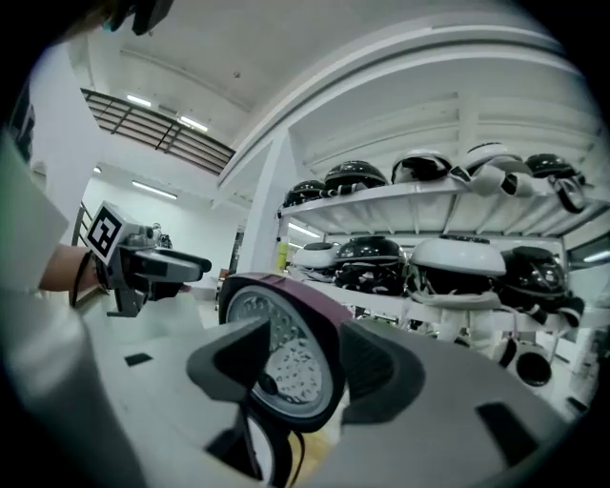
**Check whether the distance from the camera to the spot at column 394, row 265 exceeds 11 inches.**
yes

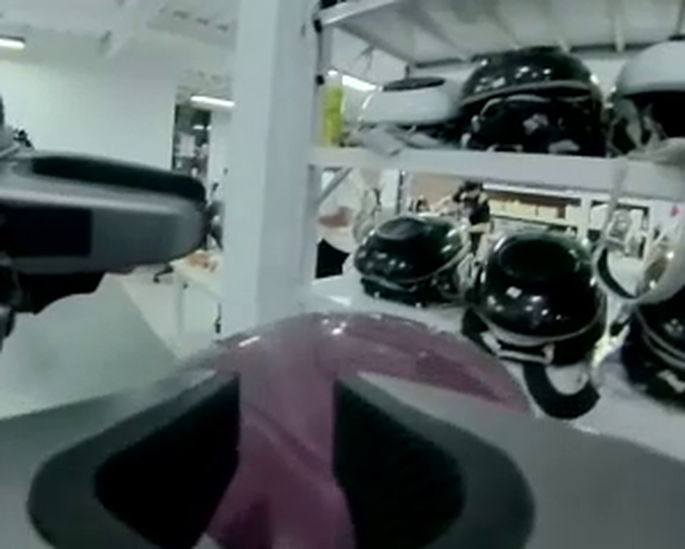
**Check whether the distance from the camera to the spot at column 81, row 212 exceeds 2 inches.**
yes

